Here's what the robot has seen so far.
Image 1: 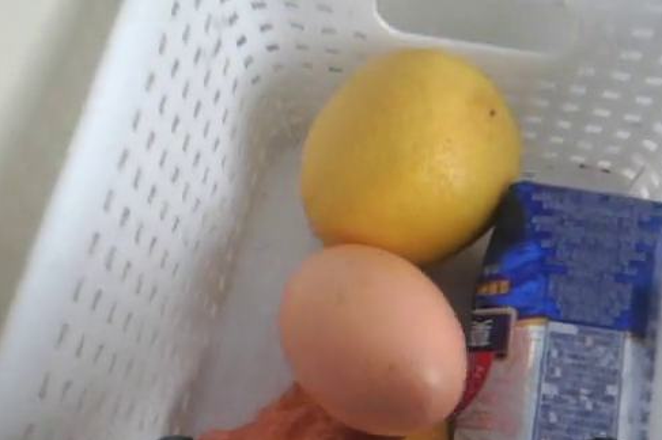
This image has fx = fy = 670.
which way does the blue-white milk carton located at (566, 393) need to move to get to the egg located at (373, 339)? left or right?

Left

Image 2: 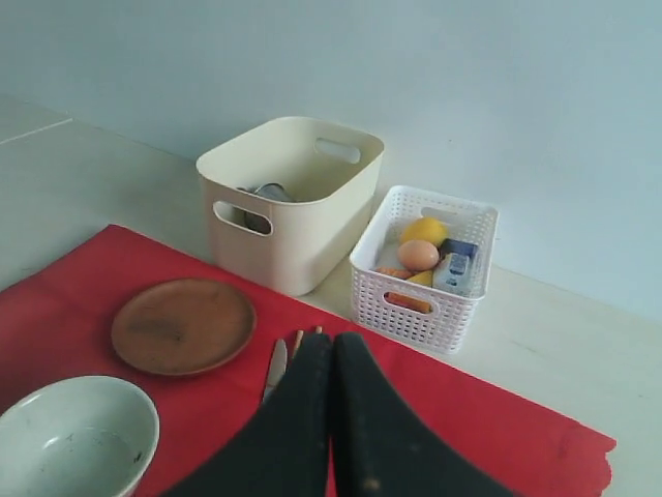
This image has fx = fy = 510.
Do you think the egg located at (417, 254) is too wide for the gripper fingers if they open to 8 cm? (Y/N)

N

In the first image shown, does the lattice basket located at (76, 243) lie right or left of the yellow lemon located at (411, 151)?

Left

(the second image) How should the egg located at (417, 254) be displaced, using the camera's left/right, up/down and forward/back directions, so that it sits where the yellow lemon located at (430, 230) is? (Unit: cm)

Right: 2.4 cm, then up: 3.0 cm, then forward: 3.6 cm

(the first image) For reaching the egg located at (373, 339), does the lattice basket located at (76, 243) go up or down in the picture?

Down

